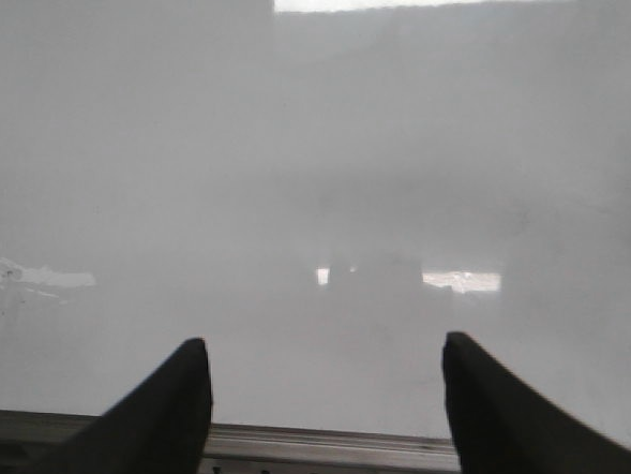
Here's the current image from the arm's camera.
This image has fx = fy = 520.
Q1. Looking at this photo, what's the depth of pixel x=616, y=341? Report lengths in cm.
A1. 29.7

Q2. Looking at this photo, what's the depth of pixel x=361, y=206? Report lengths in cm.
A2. 31.4

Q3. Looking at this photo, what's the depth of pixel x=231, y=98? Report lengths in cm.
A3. 32.2

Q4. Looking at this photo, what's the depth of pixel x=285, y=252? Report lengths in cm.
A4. 32.0

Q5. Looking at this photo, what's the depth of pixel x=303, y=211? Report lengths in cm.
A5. 31.9

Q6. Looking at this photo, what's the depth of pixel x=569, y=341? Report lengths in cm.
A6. 30.0

